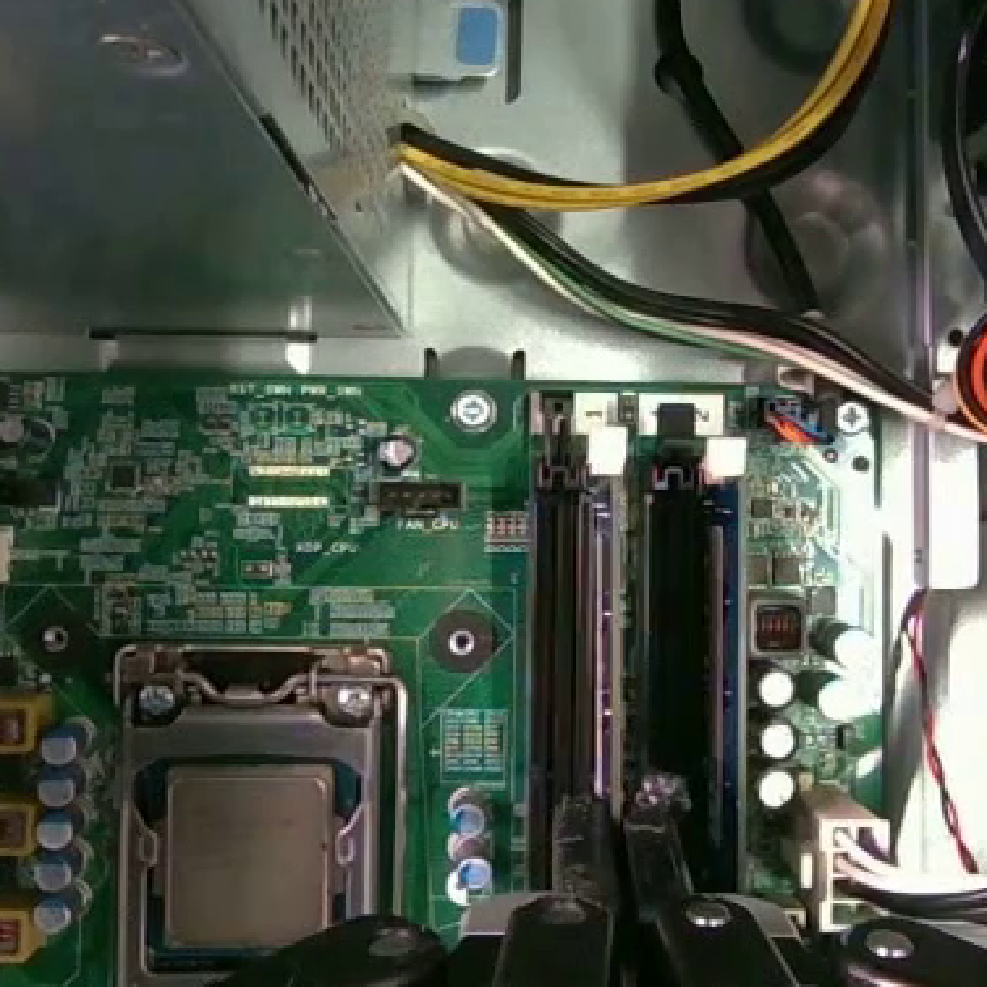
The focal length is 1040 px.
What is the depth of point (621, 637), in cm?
18.5
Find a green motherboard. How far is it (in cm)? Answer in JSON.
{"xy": [373, 553], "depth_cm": 19.6}
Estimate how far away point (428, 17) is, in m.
0.21
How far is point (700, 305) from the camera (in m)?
0.20
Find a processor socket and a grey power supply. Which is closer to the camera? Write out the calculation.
Processor socket: at (255, 844), depth ≈ 18.6 cm
Grey power supply: at (9, 134), depth ≈ 8.6 cm
Depths: 8.6 < 18.6
Closer: grey power supply
